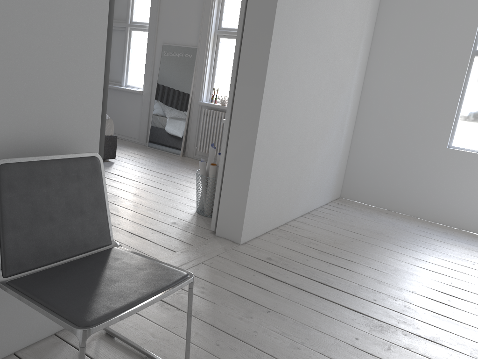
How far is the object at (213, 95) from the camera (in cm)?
574.6
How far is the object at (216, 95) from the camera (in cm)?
569.1
